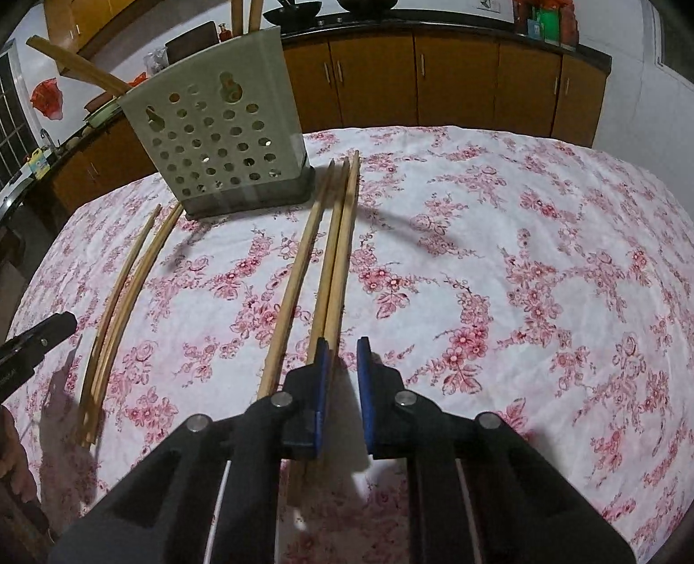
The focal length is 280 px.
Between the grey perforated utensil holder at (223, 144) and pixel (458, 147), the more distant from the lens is pixel (458, 147).
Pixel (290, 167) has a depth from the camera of 19.7 cm.
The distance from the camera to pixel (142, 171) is 137.3 cm.
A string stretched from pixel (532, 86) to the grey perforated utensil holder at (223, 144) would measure 152.4 cm.
